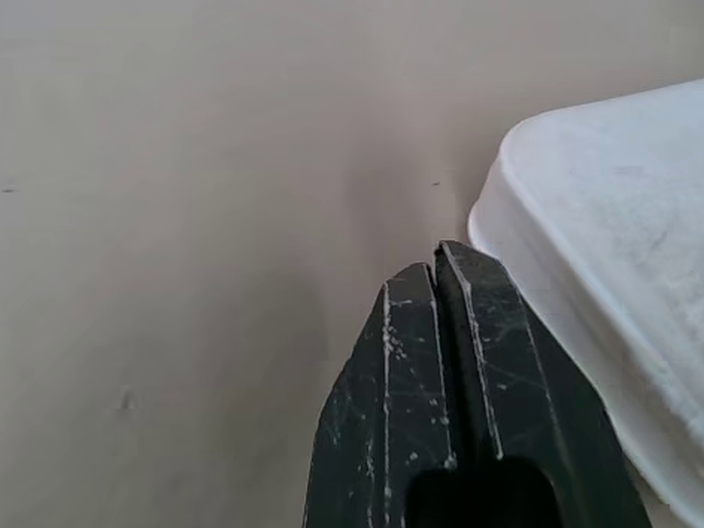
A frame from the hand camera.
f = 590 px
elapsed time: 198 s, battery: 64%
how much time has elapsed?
198 seconds
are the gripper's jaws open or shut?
the jaws look shut, or very nearly so.
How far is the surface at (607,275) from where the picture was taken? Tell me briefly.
Depth: 9.3 centimeters.
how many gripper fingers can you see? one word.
two
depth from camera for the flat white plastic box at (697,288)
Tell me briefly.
9.1 centimeters, roughly.
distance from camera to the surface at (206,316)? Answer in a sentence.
The surface at (206,316) sits about 10.9 centimeters away.
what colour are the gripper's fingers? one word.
black
